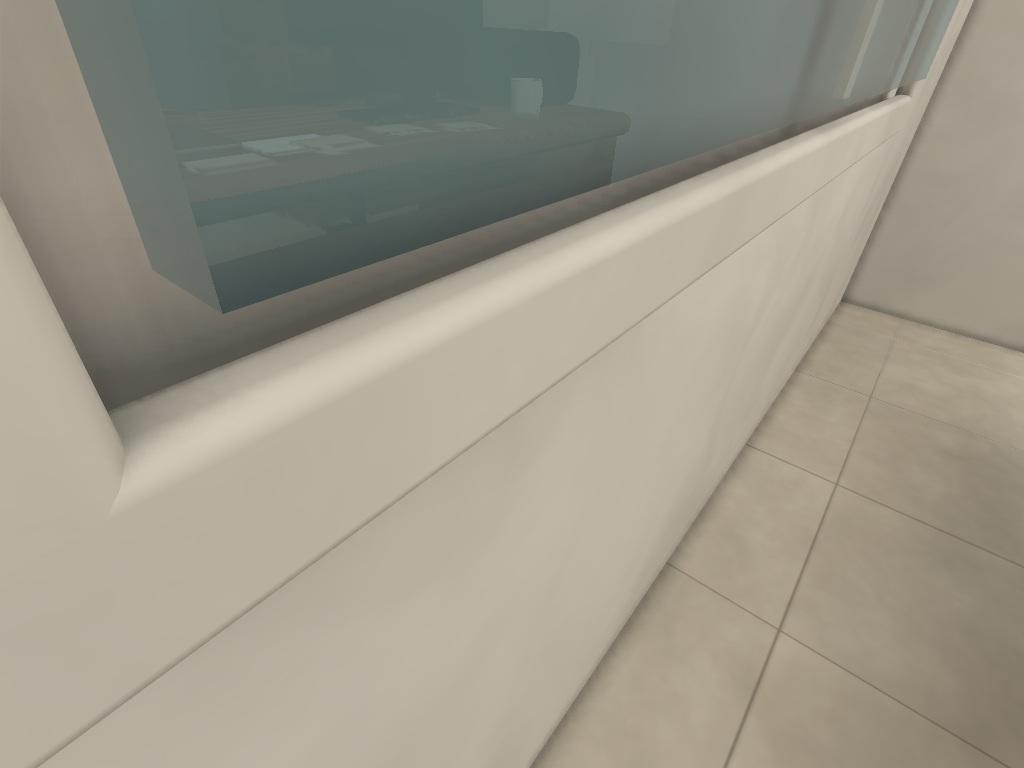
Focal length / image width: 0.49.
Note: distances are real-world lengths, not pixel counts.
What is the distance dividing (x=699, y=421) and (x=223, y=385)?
810 mm

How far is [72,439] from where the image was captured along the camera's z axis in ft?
0.318

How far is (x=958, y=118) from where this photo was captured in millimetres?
1948

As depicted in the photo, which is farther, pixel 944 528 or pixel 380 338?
pixel 944 528

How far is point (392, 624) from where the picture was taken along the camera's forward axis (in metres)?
0.318

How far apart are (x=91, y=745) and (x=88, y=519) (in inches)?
5.62

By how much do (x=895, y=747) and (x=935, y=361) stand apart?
64.78 inches

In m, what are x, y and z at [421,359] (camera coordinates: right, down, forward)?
(-0.029, -0.008, 0.165)

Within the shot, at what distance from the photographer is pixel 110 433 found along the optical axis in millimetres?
105

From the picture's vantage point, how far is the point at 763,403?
151.9 centimetres

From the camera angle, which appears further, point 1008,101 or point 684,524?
point 1008,101

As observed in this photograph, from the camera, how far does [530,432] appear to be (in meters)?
0.365

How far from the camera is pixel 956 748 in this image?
0.908 m

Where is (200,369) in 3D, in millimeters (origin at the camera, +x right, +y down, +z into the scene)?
(-96, -4, 162)

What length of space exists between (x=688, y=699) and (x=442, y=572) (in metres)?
0.843

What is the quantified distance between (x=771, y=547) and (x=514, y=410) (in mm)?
1249

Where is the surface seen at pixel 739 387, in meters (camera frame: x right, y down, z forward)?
(0.452, 0.007, 1.040)

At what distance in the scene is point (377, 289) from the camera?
0.205 meters

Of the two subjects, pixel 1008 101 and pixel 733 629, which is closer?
pixel 733 629

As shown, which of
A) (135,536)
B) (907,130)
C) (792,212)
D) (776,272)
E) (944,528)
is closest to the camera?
(135,536)

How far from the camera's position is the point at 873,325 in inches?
88.73

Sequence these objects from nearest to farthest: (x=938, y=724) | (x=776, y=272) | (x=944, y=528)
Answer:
1. (x=776, y=272)
2. (x=938, y=724)
3. (x=944, y=528)

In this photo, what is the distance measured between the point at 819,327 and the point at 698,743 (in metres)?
1.699
